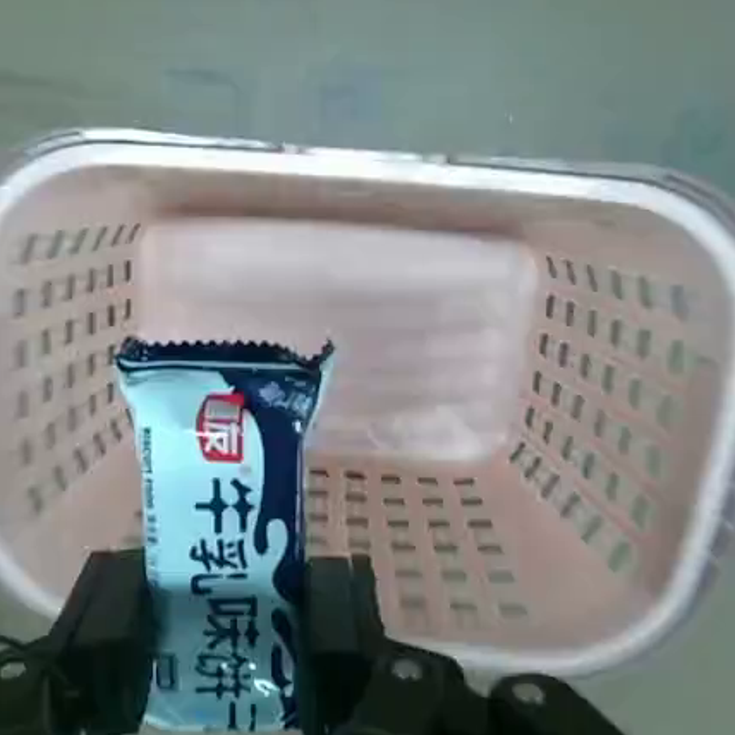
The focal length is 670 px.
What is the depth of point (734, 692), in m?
0.457
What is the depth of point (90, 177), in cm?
24.1
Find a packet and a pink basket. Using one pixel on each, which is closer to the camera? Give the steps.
Packet: at (224, 541), depth ≈ 12.3 cm
Pink basket: at (684, 421), depth ≈ 25.2 cm
Compare the depths: 12.3 < 25.2
Answer: packet
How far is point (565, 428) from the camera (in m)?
0.346
